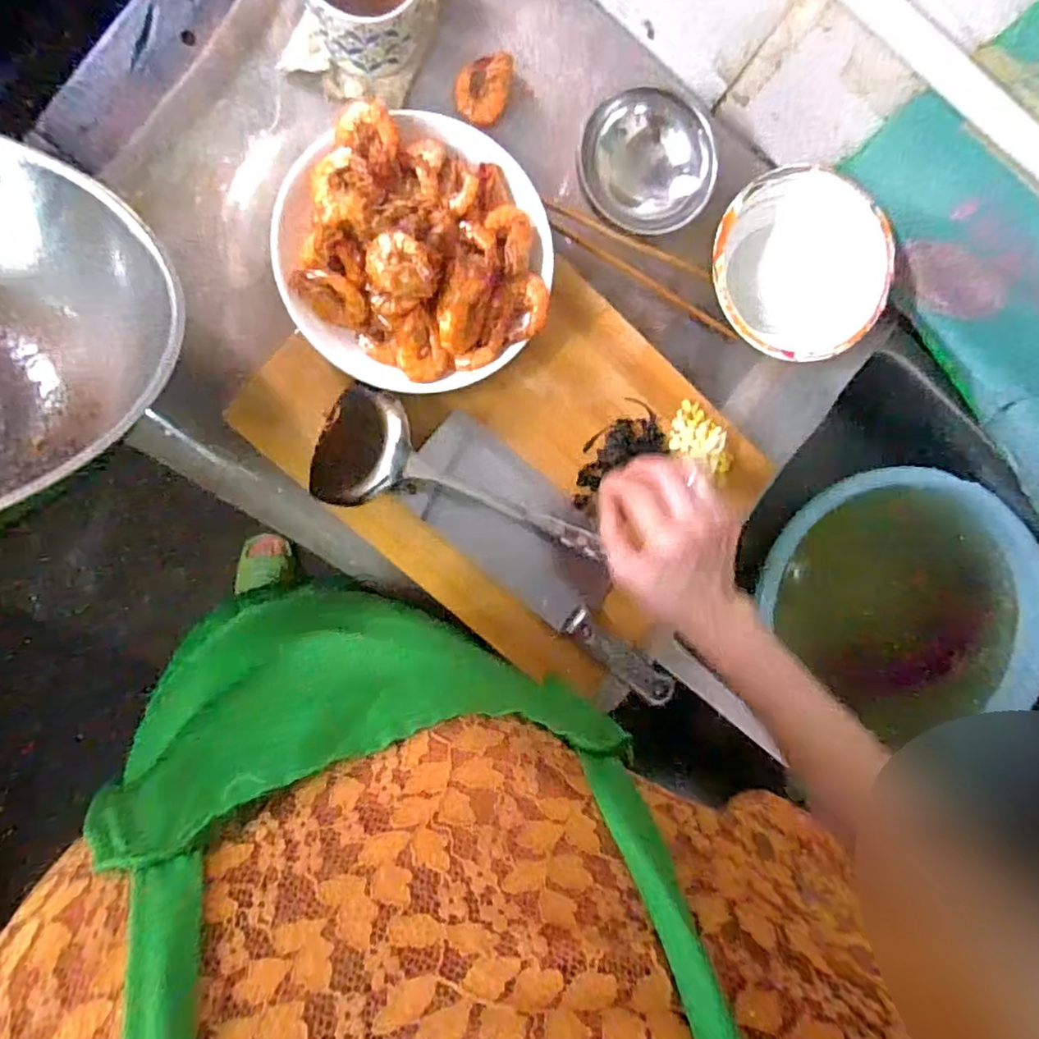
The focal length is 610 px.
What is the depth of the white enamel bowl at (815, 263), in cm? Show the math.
Endpoints: (804, 164), (804, 363)
Physical size ≈ 17.2 cm
Size in the image = 363 - 164 = 199 px
Depth = focal length * physical size / size in the image = 610 * 17.2 / 199 = 52.7 cm
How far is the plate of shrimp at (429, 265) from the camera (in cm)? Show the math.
Endpoints: (411, 110), (411, 394)
Physical size ≈ 20.6 cm
Size in the image = 394 - 110 = 284 px
Depth = focal length * physical size / size in the image = 610 * 20.6 / 284 = 44.2 cm
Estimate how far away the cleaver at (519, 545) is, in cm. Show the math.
Endpoints: (424, 463), (671, 677)
Physical size ≈ 27.0 cm
Size in the image = sqrt((671 - 424)^2 + (677 - 463)^2) = 327 px
Depth = focal length * physical size / size in the image = 610 * 27.0 / 327 = 50.4 cm
